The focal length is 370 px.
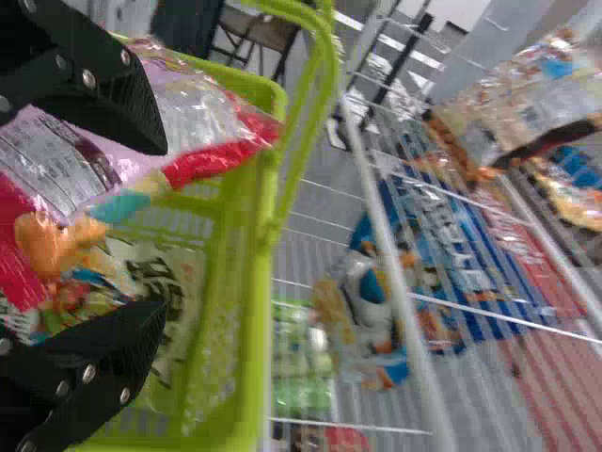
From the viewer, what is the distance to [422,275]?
0.45 metres

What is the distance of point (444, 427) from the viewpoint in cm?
19.2

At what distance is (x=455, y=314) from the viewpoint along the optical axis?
0.40 meters

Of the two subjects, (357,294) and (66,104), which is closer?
(66,104)

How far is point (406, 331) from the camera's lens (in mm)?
233

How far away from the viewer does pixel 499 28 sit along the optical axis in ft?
6.44

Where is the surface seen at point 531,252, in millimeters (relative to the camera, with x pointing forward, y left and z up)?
(432, -266, -34)

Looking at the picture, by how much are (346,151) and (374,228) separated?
2299mm

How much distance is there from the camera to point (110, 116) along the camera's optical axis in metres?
0.12

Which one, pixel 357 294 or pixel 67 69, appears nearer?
pixel 67 69

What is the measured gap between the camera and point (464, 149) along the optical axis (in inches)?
17.99

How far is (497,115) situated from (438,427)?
37.7cm

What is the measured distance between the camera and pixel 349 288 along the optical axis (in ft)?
1.69

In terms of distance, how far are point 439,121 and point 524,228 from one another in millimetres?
177

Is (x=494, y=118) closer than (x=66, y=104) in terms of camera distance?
No

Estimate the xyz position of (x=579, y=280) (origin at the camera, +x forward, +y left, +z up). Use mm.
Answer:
(394, -295, -61)

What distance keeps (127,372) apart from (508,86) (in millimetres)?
499

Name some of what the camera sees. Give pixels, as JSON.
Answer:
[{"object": "pale bag", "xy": [183, 293]}]
